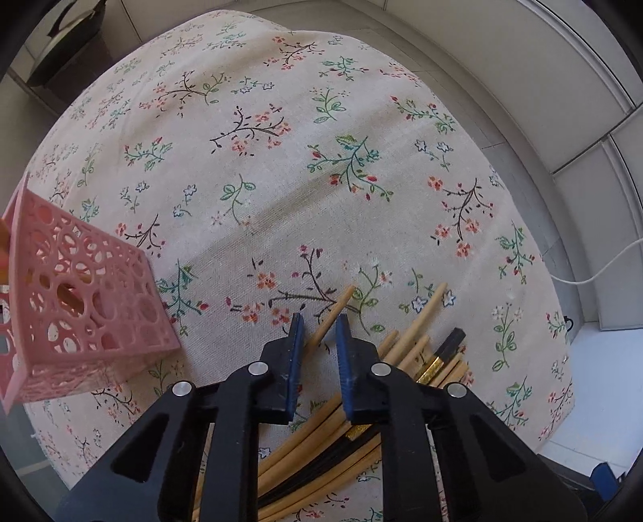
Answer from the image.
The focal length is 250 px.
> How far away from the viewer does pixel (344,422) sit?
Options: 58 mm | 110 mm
110 mm
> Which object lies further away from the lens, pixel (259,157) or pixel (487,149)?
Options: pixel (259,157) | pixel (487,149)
pixel (487,149)
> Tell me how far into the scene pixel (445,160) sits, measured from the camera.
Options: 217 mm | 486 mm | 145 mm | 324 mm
145 mm
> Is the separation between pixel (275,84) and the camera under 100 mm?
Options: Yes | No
No
